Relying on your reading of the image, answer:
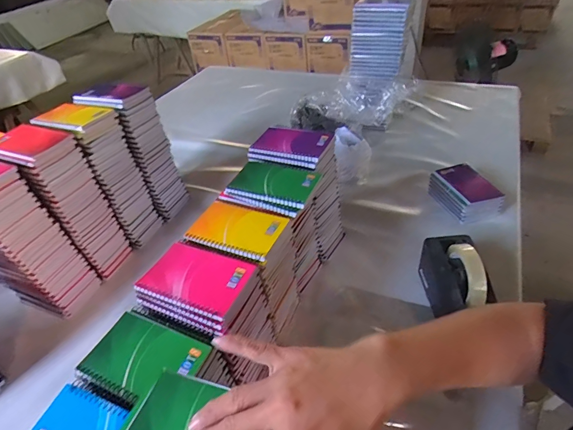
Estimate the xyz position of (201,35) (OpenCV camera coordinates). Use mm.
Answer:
(-506, -1063, 2146)

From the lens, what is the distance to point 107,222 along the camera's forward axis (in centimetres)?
71.6

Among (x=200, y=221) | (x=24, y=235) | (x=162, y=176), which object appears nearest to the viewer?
(x=200, y=221)

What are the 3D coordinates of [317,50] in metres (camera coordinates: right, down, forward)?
(0.167, -0.899, 1.977)

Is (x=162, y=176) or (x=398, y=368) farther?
(x=162, y=176)

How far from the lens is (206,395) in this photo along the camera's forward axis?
0.31 metres

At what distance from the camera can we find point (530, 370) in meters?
0.29

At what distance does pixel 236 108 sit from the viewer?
1.52 metres

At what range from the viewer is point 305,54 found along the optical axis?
2.03 metres

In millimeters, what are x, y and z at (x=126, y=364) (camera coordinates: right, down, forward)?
(-174, 163, 395)

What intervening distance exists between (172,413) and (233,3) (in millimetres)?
2625

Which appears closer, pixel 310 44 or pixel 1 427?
pixel 1 427

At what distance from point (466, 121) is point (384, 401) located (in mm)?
1088

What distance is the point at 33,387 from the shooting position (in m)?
0.58

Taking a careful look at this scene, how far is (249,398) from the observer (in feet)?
0.87

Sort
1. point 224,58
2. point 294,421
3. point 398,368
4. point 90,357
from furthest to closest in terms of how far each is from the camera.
point 224,58, point 90,357, point 398,368, point 294,421

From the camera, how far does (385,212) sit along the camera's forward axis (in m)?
0.80

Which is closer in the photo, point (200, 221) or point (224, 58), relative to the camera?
point (200, 221)

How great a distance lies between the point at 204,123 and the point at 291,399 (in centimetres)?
147.2

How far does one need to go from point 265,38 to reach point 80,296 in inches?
69.86

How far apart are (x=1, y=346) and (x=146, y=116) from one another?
49.5cm

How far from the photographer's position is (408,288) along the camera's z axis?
0.65 m

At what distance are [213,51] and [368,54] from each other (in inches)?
61.06
